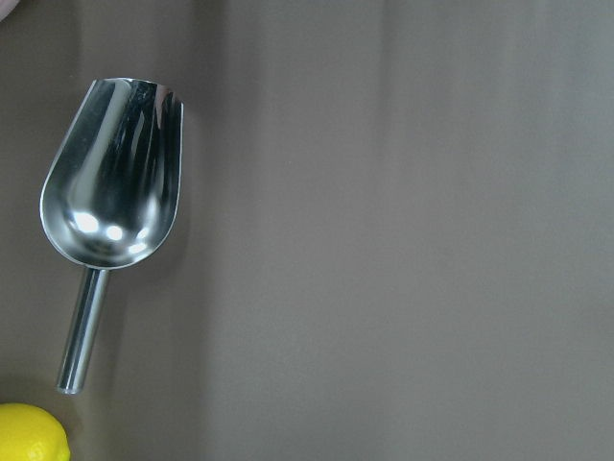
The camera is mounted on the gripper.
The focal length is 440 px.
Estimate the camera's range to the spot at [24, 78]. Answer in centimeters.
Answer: 34.8 cm
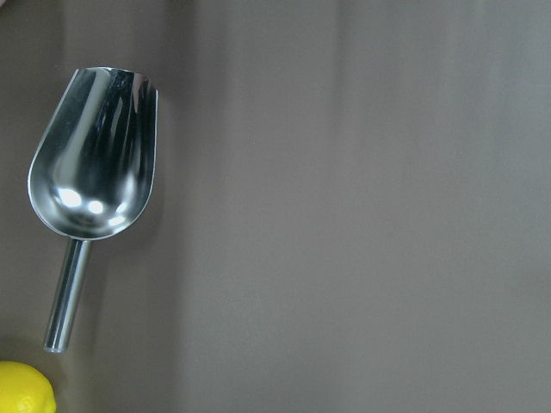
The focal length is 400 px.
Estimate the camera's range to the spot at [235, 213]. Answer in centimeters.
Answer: 36.6 cm
